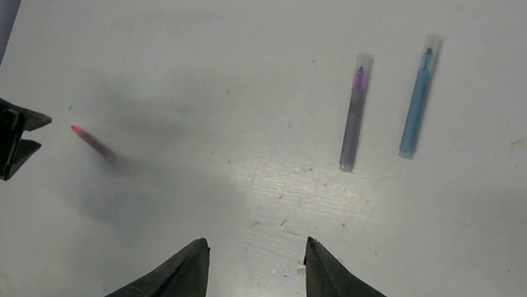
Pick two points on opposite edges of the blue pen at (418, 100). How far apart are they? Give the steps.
Physical size ~ 12.3 cm
Edges: (404, 158), (435, 35)
Size in pixels = sqrt((435 - 404)**2 + (158 - 35)**2) = 127 px
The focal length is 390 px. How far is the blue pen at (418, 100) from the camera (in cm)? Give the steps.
Distance from the camera = focal length * physical size / size in pixels = 390 * 12.3 / 127 = 37.8 cm
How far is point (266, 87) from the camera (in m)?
0.441
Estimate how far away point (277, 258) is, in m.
0.402
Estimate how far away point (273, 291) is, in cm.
39.8
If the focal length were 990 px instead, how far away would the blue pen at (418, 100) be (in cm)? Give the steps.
Distance from the camera = focal length * physical size / size in pixels = 990 * 12.3 / 127 = 95.9 cm
